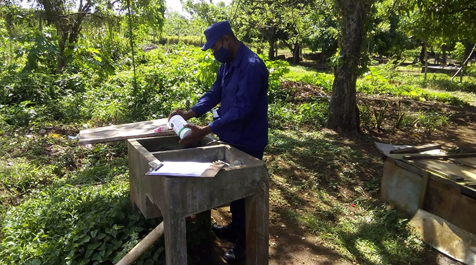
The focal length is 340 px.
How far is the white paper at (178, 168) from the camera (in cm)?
203.1
